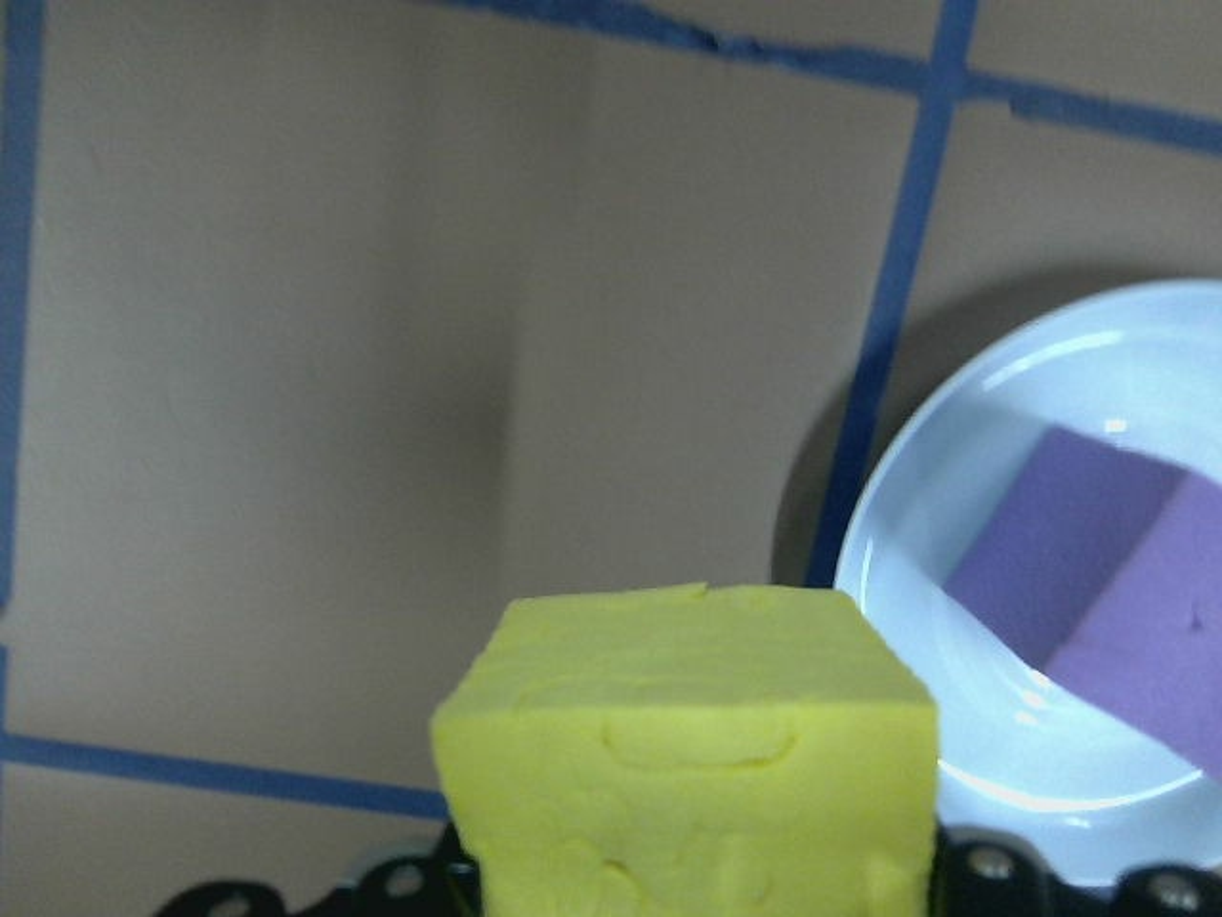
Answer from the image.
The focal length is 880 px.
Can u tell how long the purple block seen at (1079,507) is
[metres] ~0.060 metres
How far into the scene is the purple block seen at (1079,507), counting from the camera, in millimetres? ~242 millimetres
